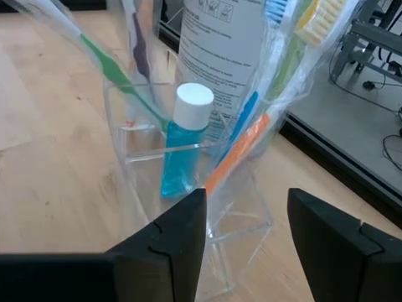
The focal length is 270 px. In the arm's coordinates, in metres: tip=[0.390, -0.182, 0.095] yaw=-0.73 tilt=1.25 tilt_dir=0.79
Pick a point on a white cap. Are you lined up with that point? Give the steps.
White cap: pixel (194, 104)
Where the gripper would land if lowered straight down: (214, 298)
Offset right in the image ≈ -0.027 m
Offset up in the image ≈ 0.065 m
Image right, in the arm's axes = (cos(yaw), sin(yaw)) = (cos(-0.73), sin(-0.73)) = (0.745, -0.667)
Image up, in the arm's axes = (-sin(yaw), cos(yaw)) = (0.667, 0.745)
Move = offset right * image right + offset up * image up = -0.027 * (0.745, -0.667) + 0.065 * (0.667, 0.745) = (0.023, 0.066) m
Target = tip + move = (0.390, -0.182) + (0.023, 0.066) = (0.413, -0.116) m
Length of the move = sqrt(0.023^2 + 0.066^2) = 0.070 m
Lined up (within 0.02 m)? 0.070 >= 0.02, so no
